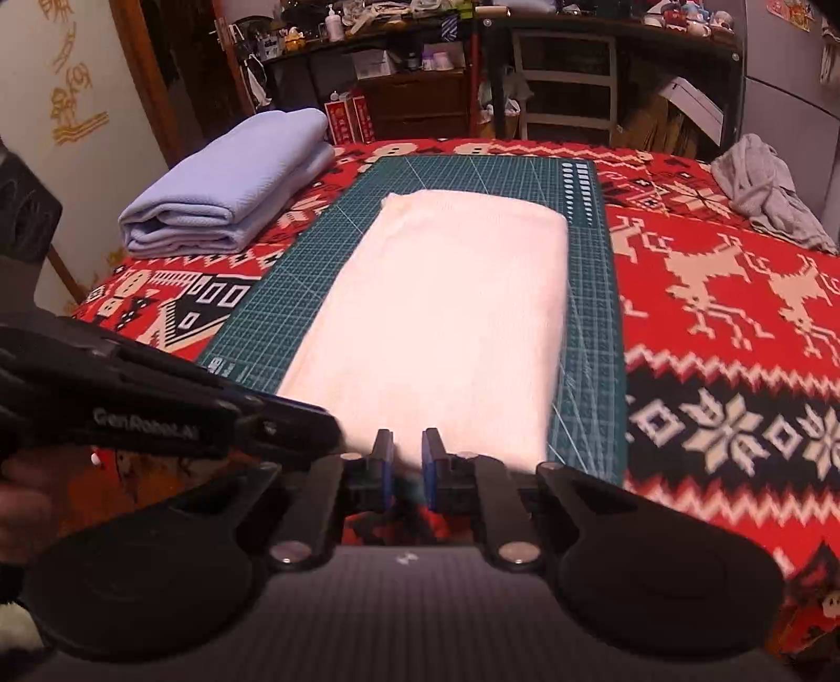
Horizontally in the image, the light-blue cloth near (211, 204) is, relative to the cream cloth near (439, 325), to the left.
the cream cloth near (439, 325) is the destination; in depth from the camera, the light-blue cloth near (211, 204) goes closer
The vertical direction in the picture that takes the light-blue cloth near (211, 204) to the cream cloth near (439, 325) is down.
